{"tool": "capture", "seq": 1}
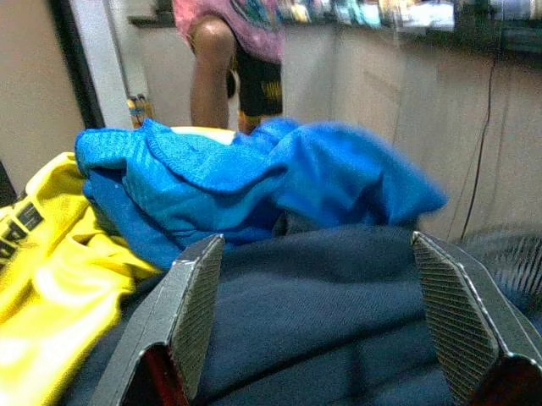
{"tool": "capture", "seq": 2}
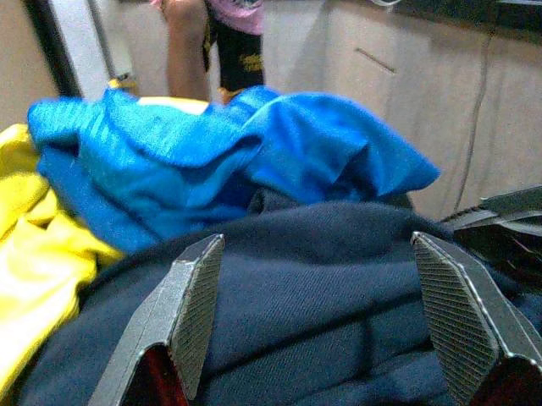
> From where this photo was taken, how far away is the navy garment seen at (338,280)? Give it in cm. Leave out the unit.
15.0
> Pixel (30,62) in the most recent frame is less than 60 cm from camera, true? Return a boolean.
false
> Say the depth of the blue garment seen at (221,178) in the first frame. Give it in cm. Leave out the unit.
20.9
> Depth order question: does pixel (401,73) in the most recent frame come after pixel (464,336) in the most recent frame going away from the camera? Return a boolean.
true
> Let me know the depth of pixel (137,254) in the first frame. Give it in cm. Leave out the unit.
21.2
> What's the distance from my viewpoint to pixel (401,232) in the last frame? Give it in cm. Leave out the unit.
18.2
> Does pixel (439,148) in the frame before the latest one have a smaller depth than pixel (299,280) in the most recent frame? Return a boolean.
false
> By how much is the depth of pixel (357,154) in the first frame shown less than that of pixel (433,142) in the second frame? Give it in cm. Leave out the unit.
67.8
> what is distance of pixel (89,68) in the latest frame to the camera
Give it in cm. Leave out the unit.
91.5
